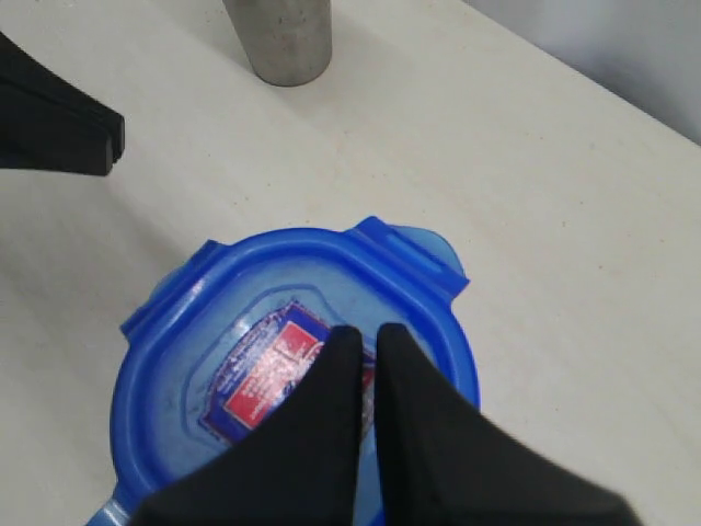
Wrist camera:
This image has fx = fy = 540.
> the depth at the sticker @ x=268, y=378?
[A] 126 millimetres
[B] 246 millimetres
[A]
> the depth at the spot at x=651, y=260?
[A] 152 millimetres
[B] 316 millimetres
[B]
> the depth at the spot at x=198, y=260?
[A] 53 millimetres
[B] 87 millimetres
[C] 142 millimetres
[C]
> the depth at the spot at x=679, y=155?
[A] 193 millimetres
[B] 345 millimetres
[B]
